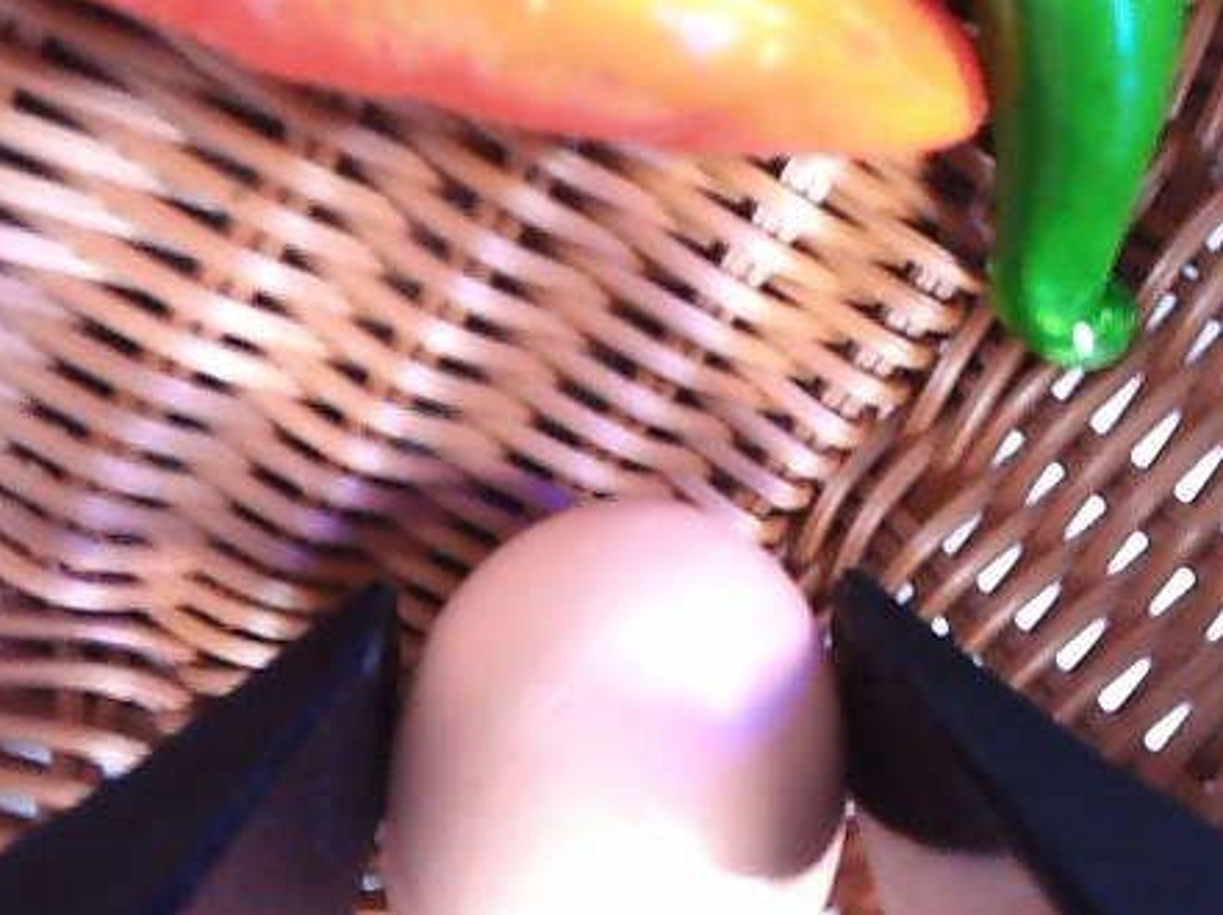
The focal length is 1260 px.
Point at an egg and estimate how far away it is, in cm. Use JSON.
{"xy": [617, 794], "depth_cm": 9.4}
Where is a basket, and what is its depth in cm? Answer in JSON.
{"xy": [131, 347], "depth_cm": 12.1}
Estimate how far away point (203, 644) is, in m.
0.135
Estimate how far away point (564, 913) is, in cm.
9.1
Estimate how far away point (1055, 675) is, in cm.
12.3
